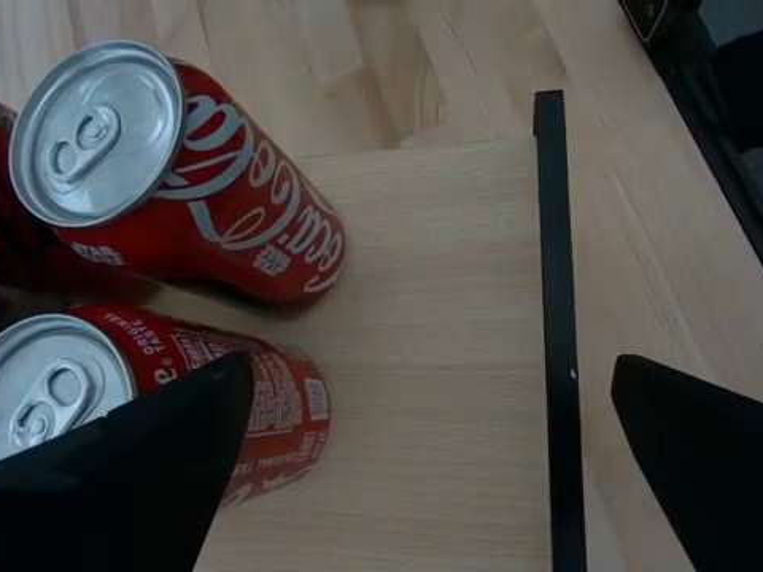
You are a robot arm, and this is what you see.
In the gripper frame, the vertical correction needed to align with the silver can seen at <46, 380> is 0.005 m down.
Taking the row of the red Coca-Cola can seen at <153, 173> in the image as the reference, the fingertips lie below it.
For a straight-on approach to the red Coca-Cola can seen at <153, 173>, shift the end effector 0.069 m left and 0.039 m up.
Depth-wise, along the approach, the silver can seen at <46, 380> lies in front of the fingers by 0.008 m.
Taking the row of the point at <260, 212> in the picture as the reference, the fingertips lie below it.
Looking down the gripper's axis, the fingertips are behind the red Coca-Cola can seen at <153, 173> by 0.032 m.
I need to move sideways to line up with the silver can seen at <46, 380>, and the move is 0.091 m left.
